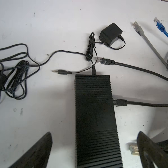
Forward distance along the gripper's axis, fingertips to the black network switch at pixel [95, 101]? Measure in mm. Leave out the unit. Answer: 67
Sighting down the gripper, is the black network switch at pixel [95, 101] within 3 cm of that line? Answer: Yep
